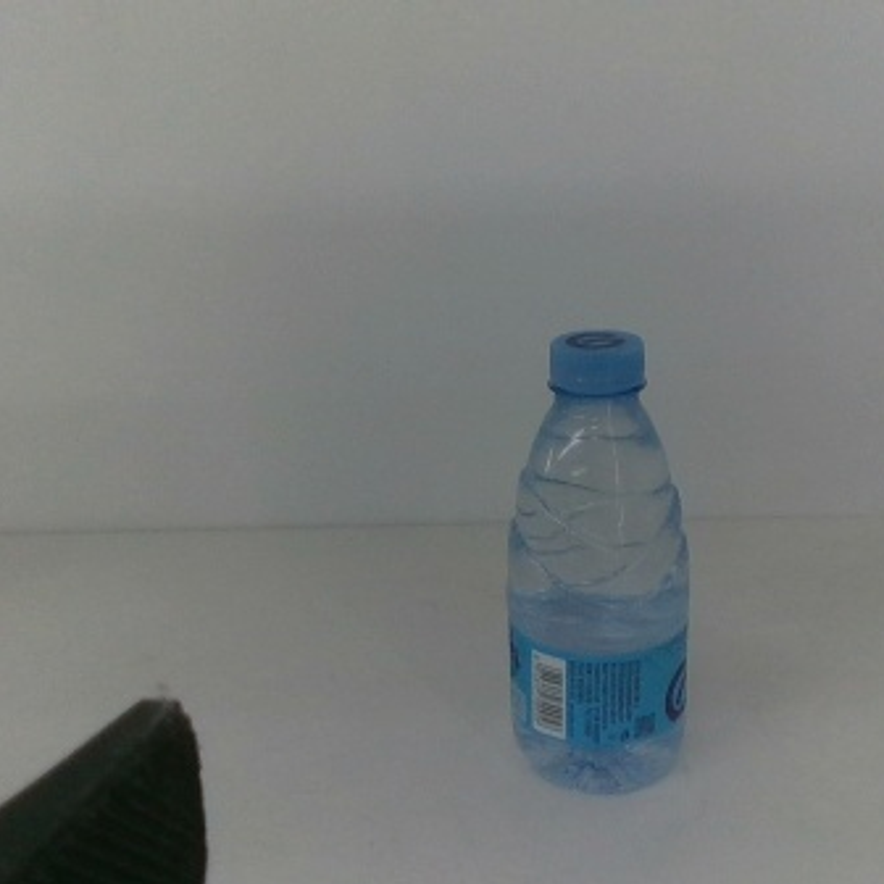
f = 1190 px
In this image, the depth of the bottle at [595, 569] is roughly 395mm.
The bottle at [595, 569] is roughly 62mm across.
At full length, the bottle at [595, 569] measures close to 162mm.
